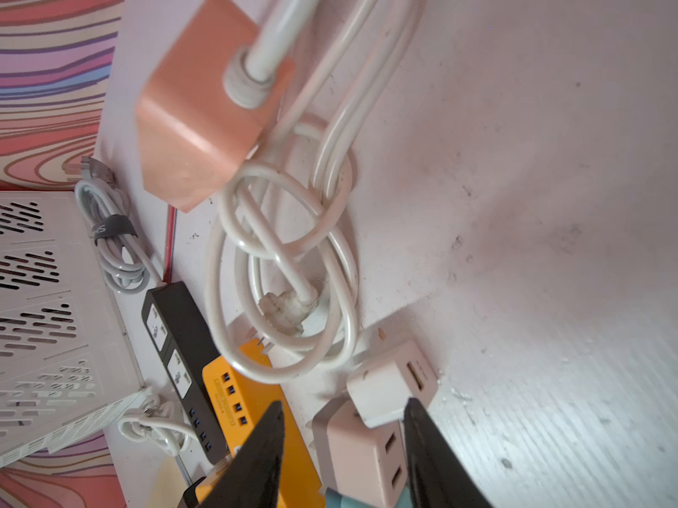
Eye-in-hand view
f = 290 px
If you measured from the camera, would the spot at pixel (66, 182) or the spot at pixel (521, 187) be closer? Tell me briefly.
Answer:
The spot at pixel (521, 187).
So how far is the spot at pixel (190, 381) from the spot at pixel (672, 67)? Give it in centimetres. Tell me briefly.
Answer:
~33.4 centimetres
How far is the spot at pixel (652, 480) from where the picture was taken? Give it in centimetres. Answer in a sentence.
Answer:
I'd estimate 10.0 centimetres.
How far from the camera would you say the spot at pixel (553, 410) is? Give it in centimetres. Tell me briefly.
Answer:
Approximately 11.6 centimetres.
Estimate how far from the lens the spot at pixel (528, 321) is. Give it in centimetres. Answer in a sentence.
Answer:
I'd estimate 11.7 centimetres.
